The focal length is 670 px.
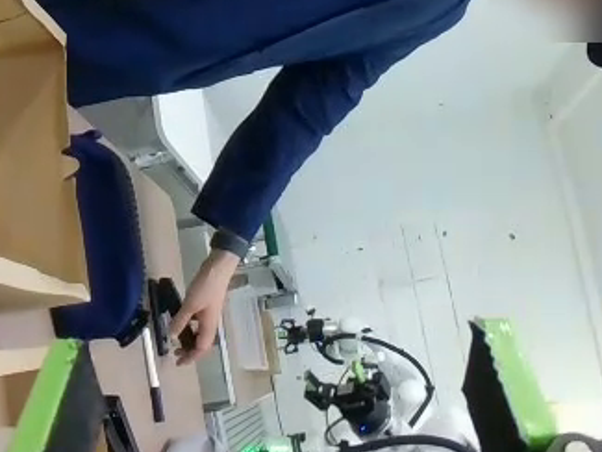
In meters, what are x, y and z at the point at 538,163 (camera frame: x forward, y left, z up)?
(3.707, -1.371, 0.338)

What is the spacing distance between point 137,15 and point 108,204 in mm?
235

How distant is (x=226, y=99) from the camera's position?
11.289ft

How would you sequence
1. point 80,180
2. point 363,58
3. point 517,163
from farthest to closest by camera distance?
point 517,163, point 363,58, point 80,180

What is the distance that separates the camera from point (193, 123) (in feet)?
5.347

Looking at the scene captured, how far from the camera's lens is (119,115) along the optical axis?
4.538ft

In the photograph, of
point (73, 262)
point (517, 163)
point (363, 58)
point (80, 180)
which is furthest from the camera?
point (517, 163)

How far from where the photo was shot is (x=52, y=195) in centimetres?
53.8

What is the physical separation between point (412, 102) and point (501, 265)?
1.056 meters

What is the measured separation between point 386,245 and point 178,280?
253.8 centimetres

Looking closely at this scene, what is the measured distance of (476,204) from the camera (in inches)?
144.00

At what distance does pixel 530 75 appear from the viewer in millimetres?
3602

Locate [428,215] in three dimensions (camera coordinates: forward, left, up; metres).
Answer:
(3.661, -0.705, 0.050)

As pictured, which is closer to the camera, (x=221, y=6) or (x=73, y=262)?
(x=73, y=262)

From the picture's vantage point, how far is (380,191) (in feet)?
12.186

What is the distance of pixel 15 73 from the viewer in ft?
1.837

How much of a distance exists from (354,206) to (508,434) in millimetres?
3594

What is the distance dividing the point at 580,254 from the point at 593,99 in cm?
87.4

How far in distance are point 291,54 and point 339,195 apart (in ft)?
9.487

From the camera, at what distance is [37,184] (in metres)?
0.541

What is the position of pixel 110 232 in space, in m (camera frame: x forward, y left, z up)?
(0.666, 0.194, -0.009)

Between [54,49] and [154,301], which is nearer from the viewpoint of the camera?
[54,49]
